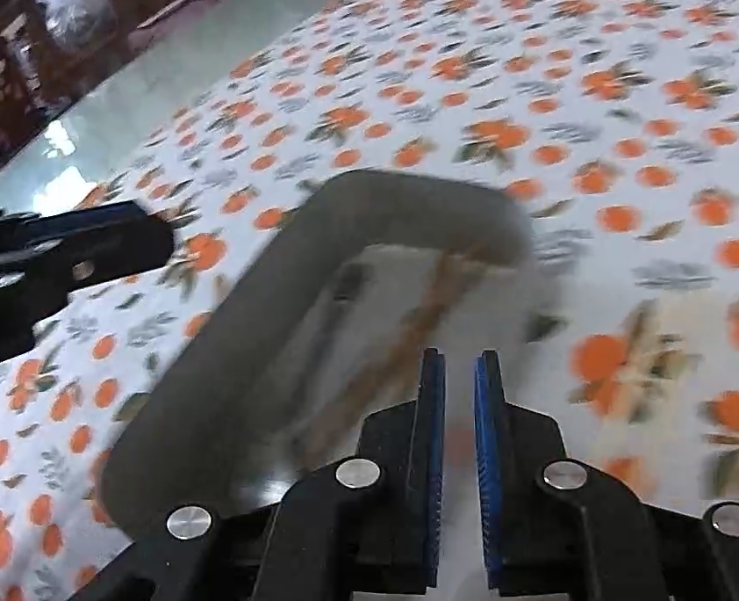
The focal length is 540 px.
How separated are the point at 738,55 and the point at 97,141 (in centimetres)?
70.3

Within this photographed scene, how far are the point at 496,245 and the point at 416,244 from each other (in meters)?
0.052

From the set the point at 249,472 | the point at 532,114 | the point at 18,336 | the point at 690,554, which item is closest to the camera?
the point at 690,554

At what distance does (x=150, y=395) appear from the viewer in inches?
8.64

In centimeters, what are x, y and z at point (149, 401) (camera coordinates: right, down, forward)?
(-9.6, 4.5, 22.0)

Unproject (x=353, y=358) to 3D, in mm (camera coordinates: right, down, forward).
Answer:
(-8, 29, 268)

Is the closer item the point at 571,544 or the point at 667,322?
the point at 571,544

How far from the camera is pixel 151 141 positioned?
0.536m

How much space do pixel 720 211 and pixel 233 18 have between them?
2.611ft

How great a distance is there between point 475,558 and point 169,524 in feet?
0.491

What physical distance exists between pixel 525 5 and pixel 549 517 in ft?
1.866

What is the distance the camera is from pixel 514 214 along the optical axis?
0.235 m

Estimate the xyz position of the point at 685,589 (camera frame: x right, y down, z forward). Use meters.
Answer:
(0.044, 0.045, 0.062)

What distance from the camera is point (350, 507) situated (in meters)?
0.078

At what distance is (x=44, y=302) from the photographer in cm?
13.3

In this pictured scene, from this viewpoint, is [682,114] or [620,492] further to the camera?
[682,114]

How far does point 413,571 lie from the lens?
0.231 ft

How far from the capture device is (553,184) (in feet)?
1.011

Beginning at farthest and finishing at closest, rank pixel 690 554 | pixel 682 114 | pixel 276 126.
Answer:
1. pixel 276 126
2. pixel 682 114
3. pixel 690 554

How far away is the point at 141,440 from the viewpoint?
21.7 cm

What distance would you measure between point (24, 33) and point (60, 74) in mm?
193

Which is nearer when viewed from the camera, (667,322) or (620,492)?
(620,492)

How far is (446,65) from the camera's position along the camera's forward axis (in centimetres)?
45.1
